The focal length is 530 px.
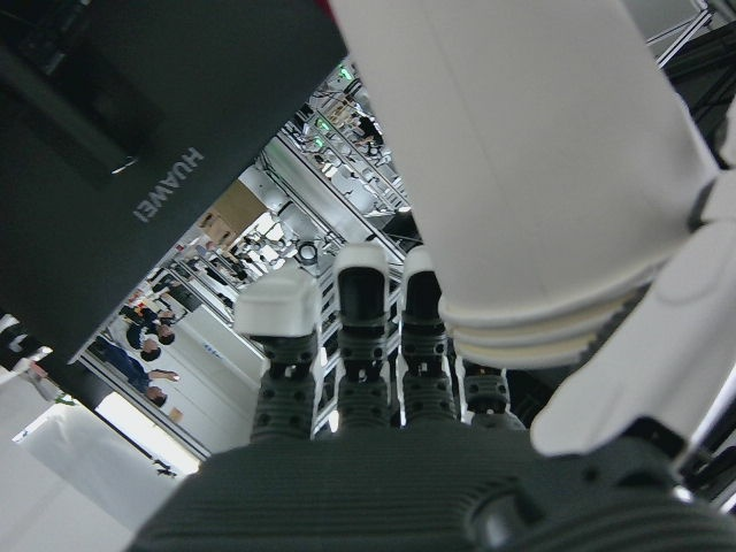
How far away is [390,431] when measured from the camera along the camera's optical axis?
11.7 centimetres

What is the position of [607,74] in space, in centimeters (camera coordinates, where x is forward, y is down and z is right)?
(14.1, -5.4, 6.3)

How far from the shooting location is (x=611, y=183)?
12.2 centimetres

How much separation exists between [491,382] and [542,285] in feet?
0.205

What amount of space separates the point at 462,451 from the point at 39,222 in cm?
66.8

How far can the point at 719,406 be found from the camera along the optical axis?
0.093 meters

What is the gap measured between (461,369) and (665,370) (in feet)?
0.341

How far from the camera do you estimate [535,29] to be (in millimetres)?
145

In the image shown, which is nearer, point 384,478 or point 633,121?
point 384,478

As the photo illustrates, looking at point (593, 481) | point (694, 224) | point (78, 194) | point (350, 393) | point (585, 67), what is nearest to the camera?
point (593, 481)

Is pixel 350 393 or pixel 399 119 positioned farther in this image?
pixel 350 393

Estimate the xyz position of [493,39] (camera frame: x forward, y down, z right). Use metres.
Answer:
(0.131, -0.059, 0.031)

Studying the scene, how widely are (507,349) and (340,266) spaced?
8.3cm

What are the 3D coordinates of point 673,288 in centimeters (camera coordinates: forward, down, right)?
(9.7, 0.2, 5.5)

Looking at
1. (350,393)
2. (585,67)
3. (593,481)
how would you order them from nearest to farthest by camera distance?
(593,481) → (585,67) → (350,393)

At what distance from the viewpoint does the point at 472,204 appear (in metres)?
0.134

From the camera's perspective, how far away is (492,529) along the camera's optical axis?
0.286ft

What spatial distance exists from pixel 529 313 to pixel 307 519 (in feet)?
0.235

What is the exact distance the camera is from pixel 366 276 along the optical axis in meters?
0.200

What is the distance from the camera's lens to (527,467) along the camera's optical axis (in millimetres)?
103

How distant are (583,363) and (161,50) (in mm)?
616

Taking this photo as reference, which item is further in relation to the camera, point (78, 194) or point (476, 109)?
point (78, 194)

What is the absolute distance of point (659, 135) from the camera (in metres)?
0.122
